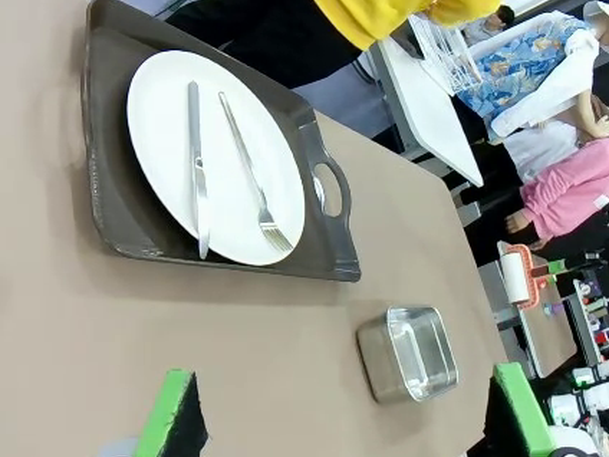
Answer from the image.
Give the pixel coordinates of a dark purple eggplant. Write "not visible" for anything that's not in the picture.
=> not visible
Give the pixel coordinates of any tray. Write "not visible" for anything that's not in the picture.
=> (109, 125)
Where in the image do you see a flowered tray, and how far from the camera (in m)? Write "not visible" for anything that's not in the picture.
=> not visible
